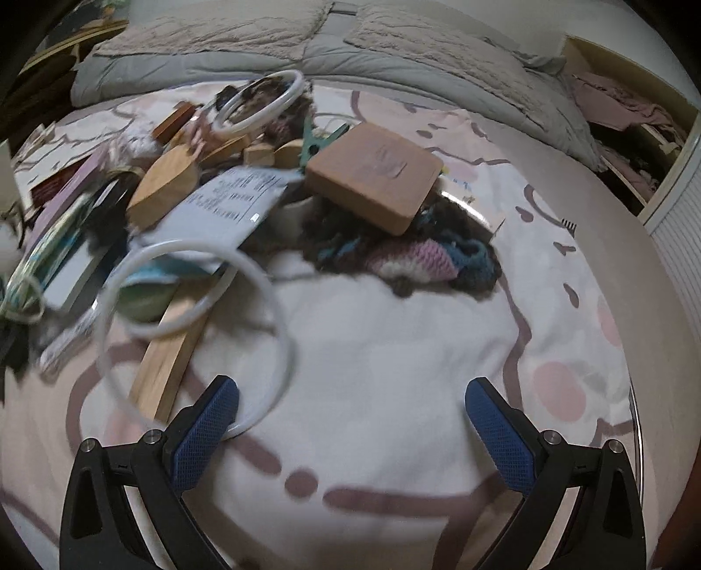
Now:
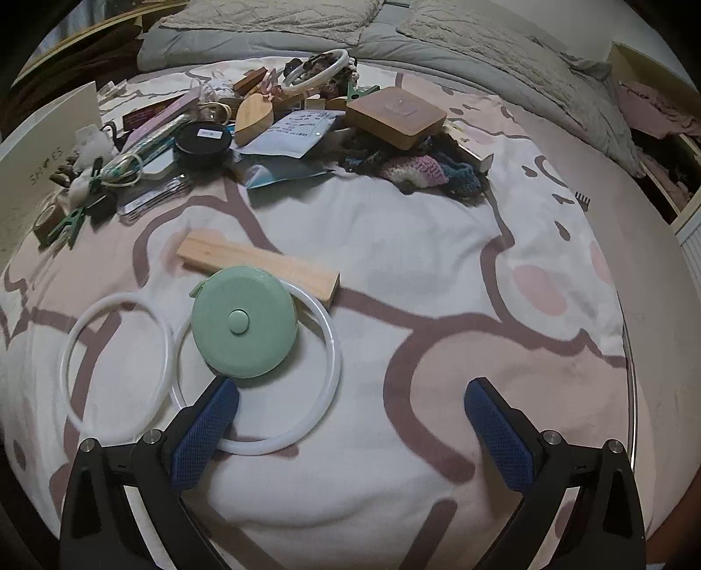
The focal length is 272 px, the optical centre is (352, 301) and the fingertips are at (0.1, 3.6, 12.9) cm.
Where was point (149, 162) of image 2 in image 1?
[50, 281]
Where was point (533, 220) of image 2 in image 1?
[544, 293]
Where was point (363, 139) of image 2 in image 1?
[335, 217]
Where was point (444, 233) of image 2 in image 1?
[461, 358]
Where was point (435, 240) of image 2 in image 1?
[450, 374]
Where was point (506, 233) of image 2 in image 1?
[522, 324]
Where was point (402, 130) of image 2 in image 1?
[395, 206]
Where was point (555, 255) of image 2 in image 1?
[569, 335]
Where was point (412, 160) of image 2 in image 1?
[410, 249]
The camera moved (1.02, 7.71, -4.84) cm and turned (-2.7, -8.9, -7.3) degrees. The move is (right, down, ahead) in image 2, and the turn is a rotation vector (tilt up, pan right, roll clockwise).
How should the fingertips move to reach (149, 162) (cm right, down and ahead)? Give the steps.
Same point in image 1: (50, 281)
Lens distortion: too large to triangulate
Depth ~ 15.4 cm
Right of the camera ~ -16.9 cm
Down from the camera ~ -11.6 cm
From the fingertips = (right, down, depth) - fingertips = (-16.9, -11.6, 15.4) - (0.1, 3.6, 12.9) = (-17.0, -15.2, 2.5) cm
Would closing now pinch that exact spot? no
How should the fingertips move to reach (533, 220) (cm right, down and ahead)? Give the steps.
Same point in image 1: (544, 293)
Lens distortion: too large to triangulate
Depth ~ 19.1 cm
Right of the camera ~ 15.8 cm
Down from the camera ~ -7.1 cm
From the fingertips = (right, down, depth) - fingertips = (15.8, -7.1, 19.1) - (0.1, 3.6, 12.9) = (15.7, -10.7, 6.2) cm
Would closing now pinch that exact spot? no
